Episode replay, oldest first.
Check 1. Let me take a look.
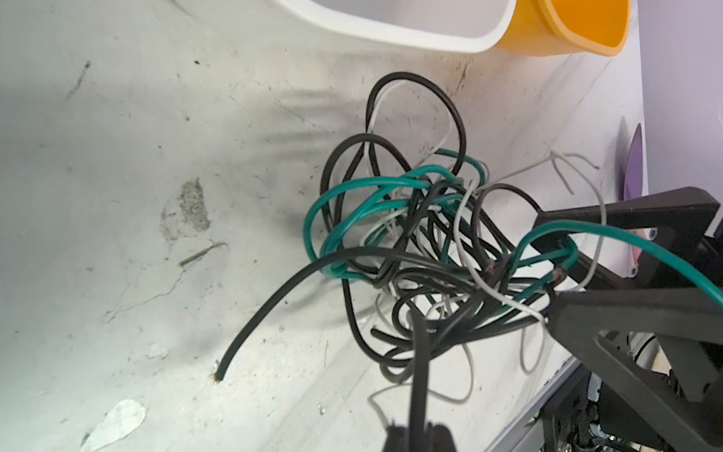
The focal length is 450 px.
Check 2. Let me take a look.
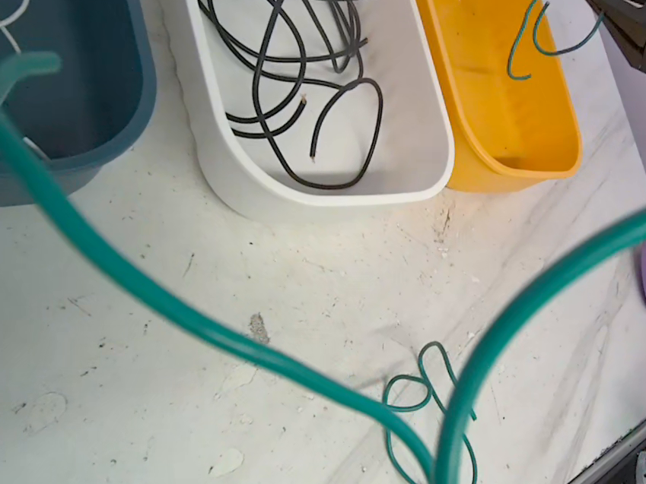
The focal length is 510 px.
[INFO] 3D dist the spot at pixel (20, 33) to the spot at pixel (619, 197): 579 mm
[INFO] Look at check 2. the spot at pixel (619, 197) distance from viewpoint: 579 mm
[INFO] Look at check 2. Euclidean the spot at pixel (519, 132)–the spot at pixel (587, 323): 195 mm
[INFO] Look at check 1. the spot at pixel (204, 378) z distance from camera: 182 mm
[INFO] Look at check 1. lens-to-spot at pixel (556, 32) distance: 235 mm
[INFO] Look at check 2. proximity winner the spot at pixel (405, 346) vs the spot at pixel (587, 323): the spot at pixel (405, 346)
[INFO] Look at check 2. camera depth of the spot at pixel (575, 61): 617 mm
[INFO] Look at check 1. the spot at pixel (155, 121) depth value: 167 mm
